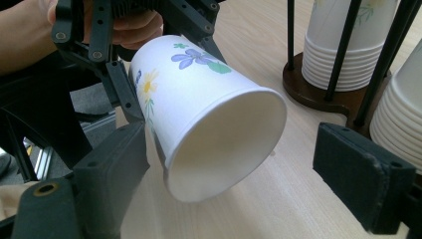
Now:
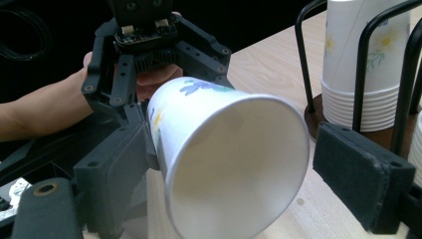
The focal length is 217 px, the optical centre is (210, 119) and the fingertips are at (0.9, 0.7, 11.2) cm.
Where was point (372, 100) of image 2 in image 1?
[353, 58]
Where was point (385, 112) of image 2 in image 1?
[362, 72]
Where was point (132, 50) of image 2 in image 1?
out of view
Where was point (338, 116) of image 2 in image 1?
[316, 74]
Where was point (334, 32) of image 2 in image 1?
out of view
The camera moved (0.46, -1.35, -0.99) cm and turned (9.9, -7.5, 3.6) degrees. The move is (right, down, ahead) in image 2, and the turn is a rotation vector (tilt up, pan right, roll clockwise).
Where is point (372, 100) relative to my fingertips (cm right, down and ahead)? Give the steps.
Match in image 1: (353, 58)
Lens distortion: small
Corrected for the turn = (353, 58) rotated by (-9.9, 7.5, -3.6) degrees = (388, 83)
Disparity in y = 83 - 100 = -17 px
Pixels from centre = 83 - 119 = -36 px
Depth = (focal length * move down - pixels from centre * move ahead) / disparity = (217 * (-1.35) - (-36) * (-0.99)) / (-17) = (-292.95 - 35.64) / (-17) = -328.59 / (-17) = 19.3 cm
Right of the camera ≈ 14.6 cm
Down from the camera ≈ -1.7 cm
Offset = (right, down, depth) - fingertips = (14.6, -1.7, 19.3) - (0.9, 0.7, 11.2) = (13.7, -2.4, 8.1) cm
Would closing now pinch that exact spot? no
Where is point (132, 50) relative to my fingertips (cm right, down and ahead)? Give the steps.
Match in image 1: out of view, so can't triangulate
Depth ≈ 16.8 cm
Right of the camera = (x - centre x) * depth / focal length = (132 - 210) * 16.8 / 217 = -6.0 cm
Down from the camera = (y - centre y) * depth / focal length = (50 - 119) * 16.8 / 217 = -5.3 cm
Offset = (right, down, depth) - fingertips = (-6.0, -5.3, 16.8) - (0.9, 0.7, 11.2) = (-6.9, -6.0, 5.6) cm
Would closing now pinch that exact spot? no
